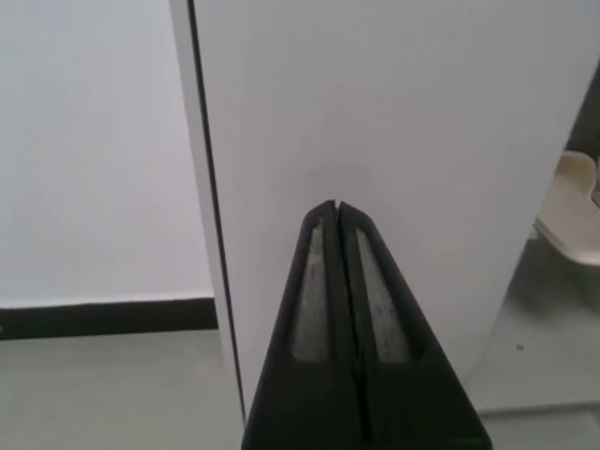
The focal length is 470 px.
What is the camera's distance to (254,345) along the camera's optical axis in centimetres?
40.0

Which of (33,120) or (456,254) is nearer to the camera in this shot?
(456,254)

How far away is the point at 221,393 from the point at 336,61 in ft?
1.88

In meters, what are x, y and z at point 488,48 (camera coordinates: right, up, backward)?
(0.105, 0.098, -0.265)

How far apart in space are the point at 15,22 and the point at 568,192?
59.3 cm

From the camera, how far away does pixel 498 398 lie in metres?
0.55

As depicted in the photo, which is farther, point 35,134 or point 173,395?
point 173,395

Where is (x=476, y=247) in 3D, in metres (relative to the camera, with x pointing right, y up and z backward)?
(0.135, -0.017, -0.362)

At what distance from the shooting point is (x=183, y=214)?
0.65 metres

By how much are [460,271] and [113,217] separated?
0.47 meters

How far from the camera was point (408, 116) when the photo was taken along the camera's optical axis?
11.24 inches

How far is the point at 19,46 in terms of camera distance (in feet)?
1.65

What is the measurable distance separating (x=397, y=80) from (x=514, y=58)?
0.07m

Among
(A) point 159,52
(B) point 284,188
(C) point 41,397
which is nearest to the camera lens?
(B) point 284,188

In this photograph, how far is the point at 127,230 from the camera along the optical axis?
2.171ft

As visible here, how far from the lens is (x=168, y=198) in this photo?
2.085 ft

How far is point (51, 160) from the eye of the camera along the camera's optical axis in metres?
0.59

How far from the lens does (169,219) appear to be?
0.66 m

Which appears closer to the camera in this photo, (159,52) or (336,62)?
(336,62)

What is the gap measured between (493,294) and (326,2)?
279 millimetres

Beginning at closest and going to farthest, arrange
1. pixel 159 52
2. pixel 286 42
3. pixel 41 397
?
pixel 286 42
pixel 159 52
pixel 41 397

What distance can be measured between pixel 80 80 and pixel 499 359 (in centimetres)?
59.6

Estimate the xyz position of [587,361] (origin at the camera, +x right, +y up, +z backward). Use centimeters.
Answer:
(35.9, -17.0, -58.3)
